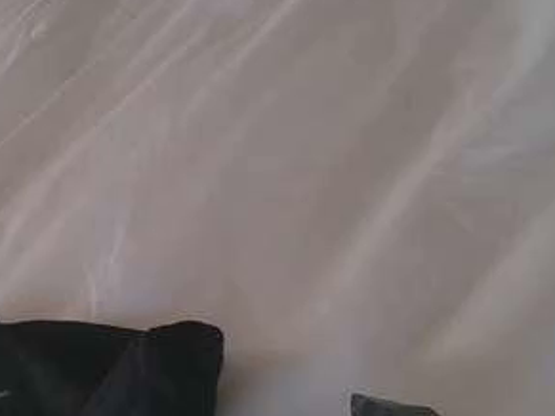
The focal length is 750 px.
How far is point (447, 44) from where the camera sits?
347 millimetres

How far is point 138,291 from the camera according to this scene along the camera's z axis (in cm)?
30.4

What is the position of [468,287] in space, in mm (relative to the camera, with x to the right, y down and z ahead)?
(58, 25, 245)

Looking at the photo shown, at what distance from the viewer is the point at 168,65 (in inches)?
18.15

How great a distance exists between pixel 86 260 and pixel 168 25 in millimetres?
239

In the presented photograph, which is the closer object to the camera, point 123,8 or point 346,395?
point 346,395

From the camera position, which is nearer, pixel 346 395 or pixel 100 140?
pixel 346 395

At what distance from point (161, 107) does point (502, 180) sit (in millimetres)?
208

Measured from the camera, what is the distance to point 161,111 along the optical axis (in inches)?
16.24

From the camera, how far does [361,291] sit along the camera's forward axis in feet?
0.86

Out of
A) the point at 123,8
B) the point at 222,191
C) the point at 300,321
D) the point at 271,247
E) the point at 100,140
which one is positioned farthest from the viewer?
the point at 123,8

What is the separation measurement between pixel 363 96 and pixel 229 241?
9.2cm

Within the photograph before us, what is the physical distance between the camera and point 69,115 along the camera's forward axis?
475 mm

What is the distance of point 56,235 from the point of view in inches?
14.21

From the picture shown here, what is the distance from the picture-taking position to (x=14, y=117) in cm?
52.2

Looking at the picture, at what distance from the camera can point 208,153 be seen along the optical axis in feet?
1.17

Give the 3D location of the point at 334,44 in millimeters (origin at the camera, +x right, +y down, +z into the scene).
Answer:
(27, -81, 386)

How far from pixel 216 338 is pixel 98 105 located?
0.839 feet

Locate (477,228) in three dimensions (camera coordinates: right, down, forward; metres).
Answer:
(0.065, 0.007, 0.261)

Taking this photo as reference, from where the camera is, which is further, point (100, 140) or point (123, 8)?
point (123, 8)

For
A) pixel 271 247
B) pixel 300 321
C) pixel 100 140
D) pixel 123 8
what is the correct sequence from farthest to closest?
pixel 123 8, pixel 100 140, pixel 271 247, pixel 300 321

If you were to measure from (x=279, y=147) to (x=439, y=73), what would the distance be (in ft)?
0.24
